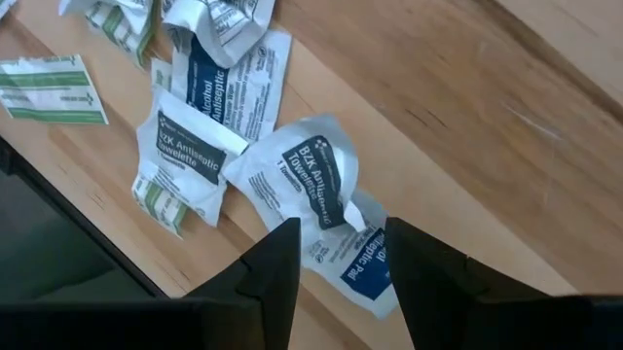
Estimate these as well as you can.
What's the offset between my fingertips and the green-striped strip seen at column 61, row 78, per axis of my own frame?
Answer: left by 14 cm; up by 5 cm; forward by 7 cm
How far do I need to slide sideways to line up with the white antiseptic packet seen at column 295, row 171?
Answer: left by 2 cm
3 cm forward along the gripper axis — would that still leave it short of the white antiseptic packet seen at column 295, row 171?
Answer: no
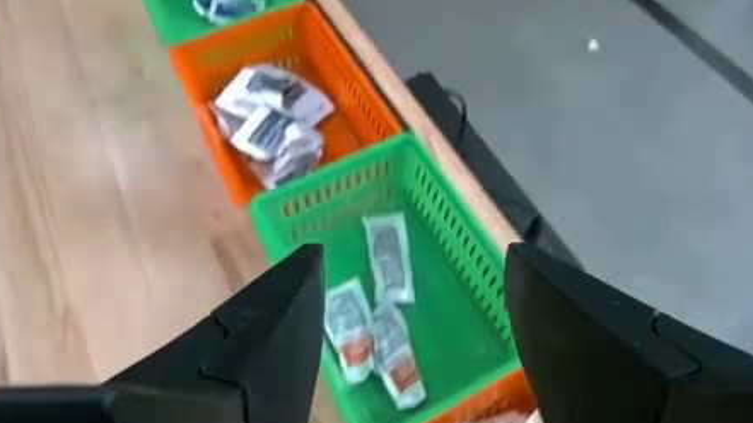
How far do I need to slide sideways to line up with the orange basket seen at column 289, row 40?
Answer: left by 8 cm
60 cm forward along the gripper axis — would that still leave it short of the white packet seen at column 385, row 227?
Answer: no
